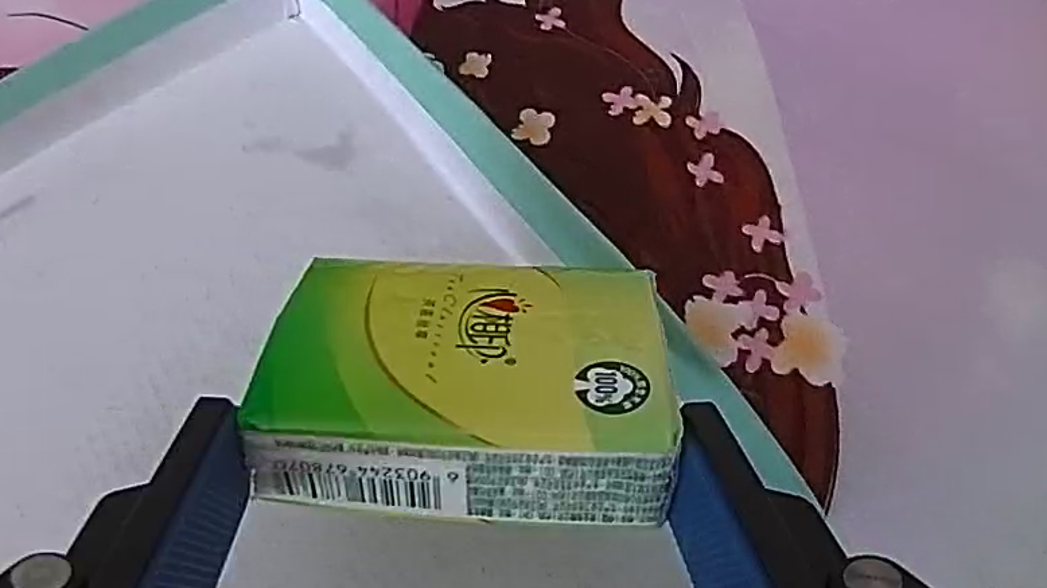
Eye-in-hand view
> Give me a length estimate for the green tissue pack near (470, 377).
Taking its longest dimension, the green tissue pack near (470, 377) measures about 0.061 metres.
> Say the depth of the green tissue pack near (470, 377).
The range from the camera to the green tissue pack near (470, 377) is 0.112 metres.
> I'm about to grab the green tissue pack near (470, 377). How wide is it?
To grasp the green tissue pack near (470, 377), the gripper must open about 0.038 metres.
